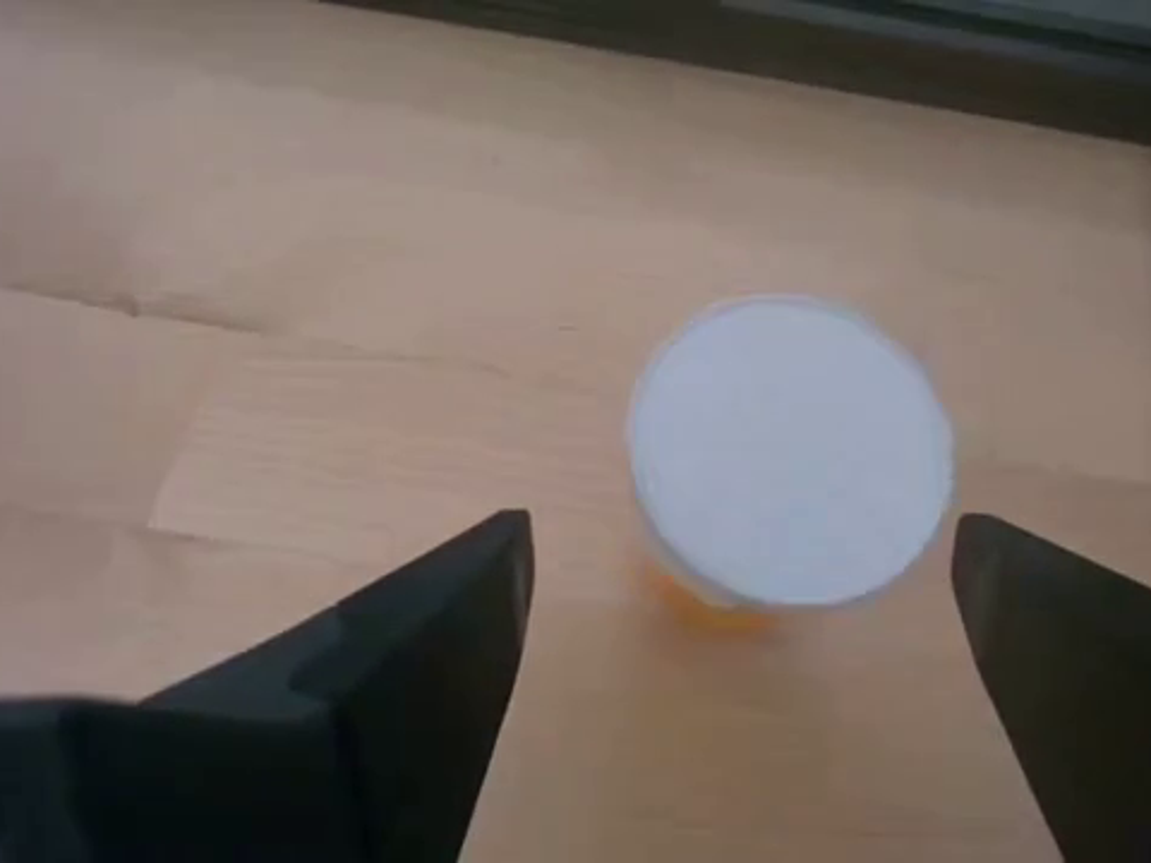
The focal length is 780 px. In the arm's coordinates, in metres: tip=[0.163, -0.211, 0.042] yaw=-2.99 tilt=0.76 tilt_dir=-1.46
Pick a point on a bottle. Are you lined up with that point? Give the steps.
Bottle: pixel (792, 451)
Spot straight below the gripper: (750, 566)
Offset right in the picture ≈ 0.007 m
Offset up in the picture ≈ 0.016 m
Picture right, in the arm's axes = (cos(yaw), sin(yaw)) = (cos(-2.99), sin(-2.99)) = (-0.989, -0.151)
Picture up, in the arm's axes = (-sin(yaw), cos(yaw)) = (0.151, -0.989)
Move = offset right * picture right + offset up * picture up = 0.007 * (-0.989, -0.151) + 0.016 * (0.151, -0.989) = (-0.005, -0.017) m
Target = tip + move = (0.163, -0.211) + (-0.005, -0.017) = (0.158, -0.228) m
Distance to move = sqrt((-0.005)^2 + (-0.017)^2) = 0.018 m
Lined up (within 0.02 m)? 0.018 < 0.02, so yes
